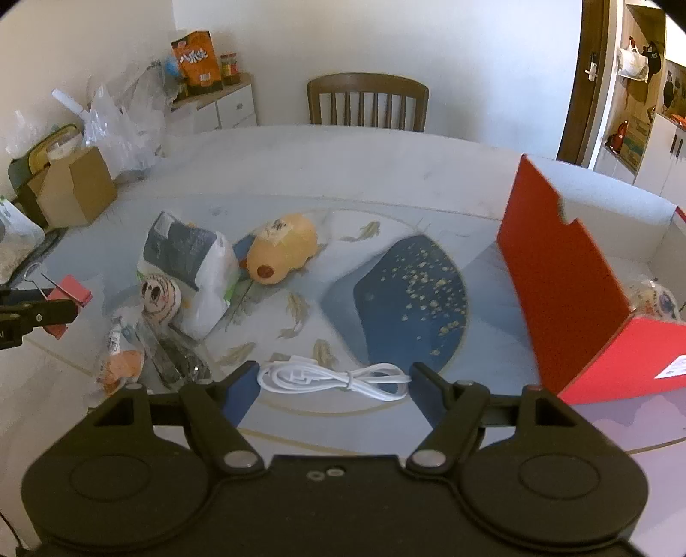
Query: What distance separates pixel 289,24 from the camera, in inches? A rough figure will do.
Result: 34 inches
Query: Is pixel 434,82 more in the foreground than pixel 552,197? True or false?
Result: false
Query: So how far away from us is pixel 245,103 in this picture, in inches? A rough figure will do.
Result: 42 inches
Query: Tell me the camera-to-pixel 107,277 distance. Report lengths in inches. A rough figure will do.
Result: 12 inches
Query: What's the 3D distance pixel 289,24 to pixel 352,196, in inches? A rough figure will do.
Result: 41 inches
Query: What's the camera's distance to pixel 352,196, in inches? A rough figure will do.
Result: 15 inches
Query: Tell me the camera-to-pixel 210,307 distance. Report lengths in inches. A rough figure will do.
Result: 9 inches
